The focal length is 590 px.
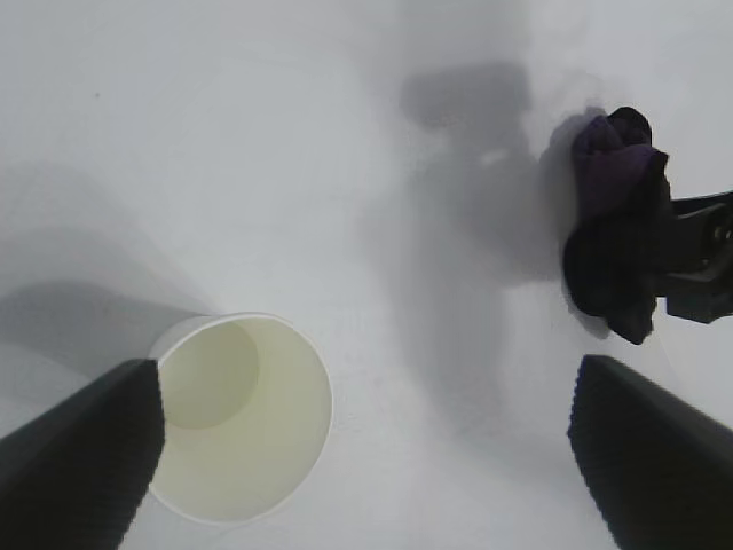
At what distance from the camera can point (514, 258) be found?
0.380 meters

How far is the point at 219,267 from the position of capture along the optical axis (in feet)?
0.982

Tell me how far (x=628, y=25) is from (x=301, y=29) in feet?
0.798

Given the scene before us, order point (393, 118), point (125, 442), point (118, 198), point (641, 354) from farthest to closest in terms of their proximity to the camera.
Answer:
point (641, 354), point (393, 118), point (118, 198), point (125, 442)

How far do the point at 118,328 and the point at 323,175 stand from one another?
0.420 feet

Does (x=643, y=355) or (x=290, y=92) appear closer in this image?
(x=290, y=92)

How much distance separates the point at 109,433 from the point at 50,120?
21.2 cm

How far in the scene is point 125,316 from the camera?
28.1 centimetres

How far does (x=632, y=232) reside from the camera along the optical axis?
36.2 cm

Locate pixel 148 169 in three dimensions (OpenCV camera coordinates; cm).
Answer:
(-10.7, -4.3, 28.3)

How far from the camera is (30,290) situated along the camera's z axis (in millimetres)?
263

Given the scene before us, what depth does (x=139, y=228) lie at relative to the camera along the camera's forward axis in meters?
0.282

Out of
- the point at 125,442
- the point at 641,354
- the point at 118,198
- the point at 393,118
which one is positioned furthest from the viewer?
the point at 641,354

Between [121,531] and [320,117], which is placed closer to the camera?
[121,531]

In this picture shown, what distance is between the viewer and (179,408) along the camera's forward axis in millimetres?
289

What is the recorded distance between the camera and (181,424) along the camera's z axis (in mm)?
289

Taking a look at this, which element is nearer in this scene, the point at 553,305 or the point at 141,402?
the point at 141,402

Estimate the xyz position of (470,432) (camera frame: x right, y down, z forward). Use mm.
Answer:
(59, 106, 364)

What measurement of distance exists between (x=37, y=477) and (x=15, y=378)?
0.705 ft

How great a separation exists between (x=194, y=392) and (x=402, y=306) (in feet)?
0.404

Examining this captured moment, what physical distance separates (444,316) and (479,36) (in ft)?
0.558

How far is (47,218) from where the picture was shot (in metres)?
0.265

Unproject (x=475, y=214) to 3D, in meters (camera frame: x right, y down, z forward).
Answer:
(0.063, -0.028, 0.365)
